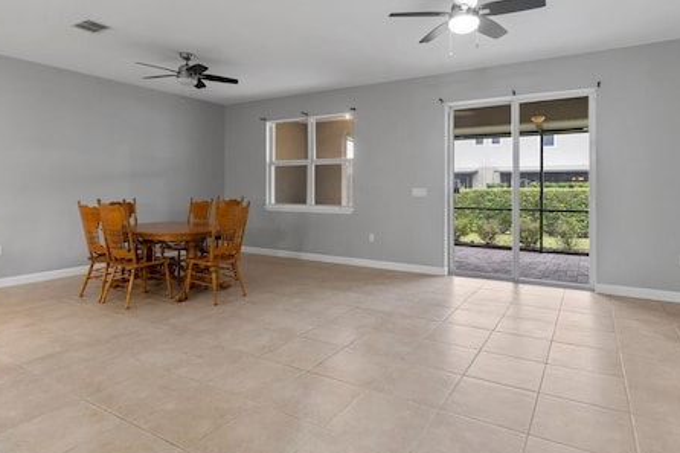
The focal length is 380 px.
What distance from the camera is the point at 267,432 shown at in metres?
2.01

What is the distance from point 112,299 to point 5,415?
2.24m

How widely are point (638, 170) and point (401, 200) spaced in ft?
9.43

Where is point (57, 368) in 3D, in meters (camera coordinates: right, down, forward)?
(-1.83, 0.90, 2.77)

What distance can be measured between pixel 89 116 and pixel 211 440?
209 inches

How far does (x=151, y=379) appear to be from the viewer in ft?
8.50

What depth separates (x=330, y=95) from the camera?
6.10 m

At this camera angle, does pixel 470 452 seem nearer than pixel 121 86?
Yes

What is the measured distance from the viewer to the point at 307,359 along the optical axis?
2.79 m

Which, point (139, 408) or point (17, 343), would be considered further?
point (17, 343)

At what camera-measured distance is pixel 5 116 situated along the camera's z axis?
4.87 metres

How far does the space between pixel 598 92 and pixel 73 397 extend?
17.7 feet

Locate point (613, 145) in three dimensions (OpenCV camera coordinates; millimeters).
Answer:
(3111, -921, 3989)

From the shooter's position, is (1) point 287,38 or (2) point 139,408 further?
(1) point 287,38

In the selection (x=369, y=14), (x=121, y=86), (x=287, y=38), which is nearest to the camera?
(x=369, y=14)

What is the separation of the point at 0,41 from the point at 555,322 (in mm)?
6379

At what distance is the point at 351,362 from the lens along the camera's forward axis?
272 cm

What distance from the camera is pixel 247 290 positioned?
182 inches

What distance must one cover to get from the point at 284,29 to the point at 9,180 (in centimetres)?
394

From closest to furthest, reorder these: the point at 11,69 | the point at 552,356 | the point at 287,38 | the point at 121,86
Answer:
the point at 552,356
the point at 287,38
the point at 11,69
the point at 121,86

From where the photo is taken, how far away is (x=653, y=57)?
3677mm

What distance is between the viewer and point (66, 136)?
5389mm

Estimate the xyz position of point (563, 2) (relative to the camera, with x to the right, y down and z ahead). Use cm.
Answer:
(188, -188, 287)
